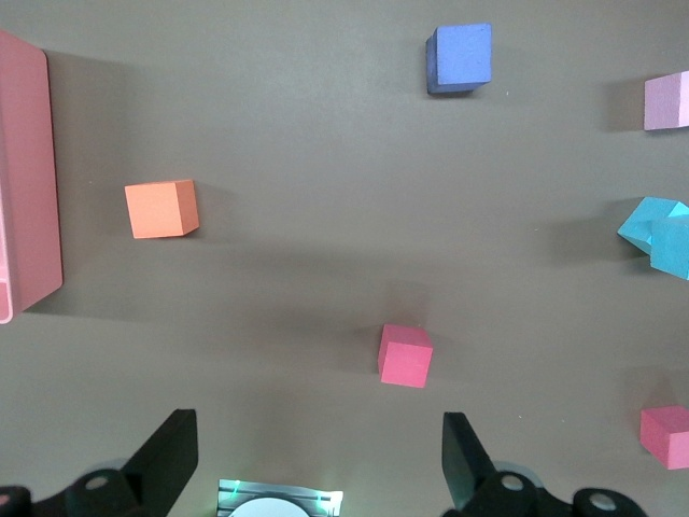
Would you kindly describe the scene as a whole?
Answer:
Several colourful blocks are spread out on a plain grey surface, with a larger pink object partly visible at the left edge. The blocks include blue, orange, pink, light purple and cyan ones. Two black gripper fingers reach in from the bottom of the photo.
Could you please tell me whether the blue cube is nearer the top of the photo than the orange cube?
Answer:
Yes, it is.
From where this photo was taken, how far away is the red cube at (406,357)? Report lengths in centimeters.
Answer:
Around 53.5 cm
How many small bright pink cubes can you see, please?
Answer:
There are two small bright pink cubes.
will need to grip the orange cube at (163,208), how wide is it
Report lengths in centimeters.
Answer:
Around 8.3 cm
